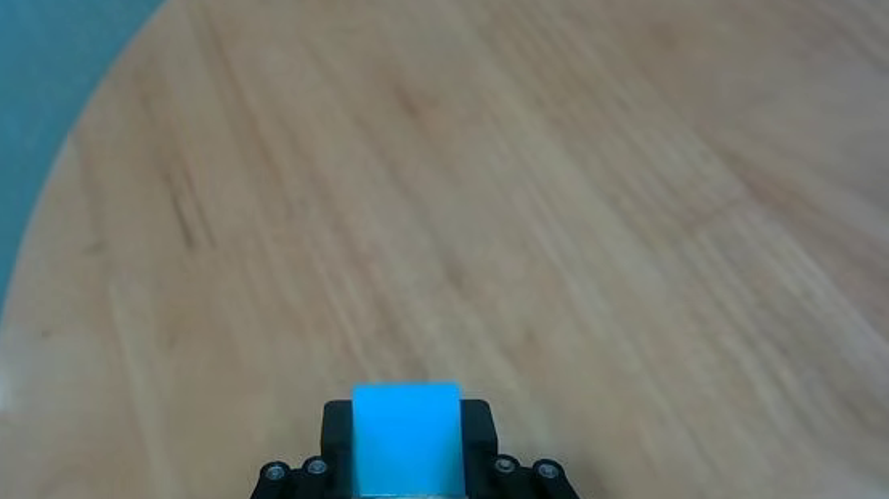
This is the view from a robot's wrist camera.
teleop here, will the light blue block @ (405, 422) fit between the pads at 1 cm open? Write 1 for yes and 0 for no.
0
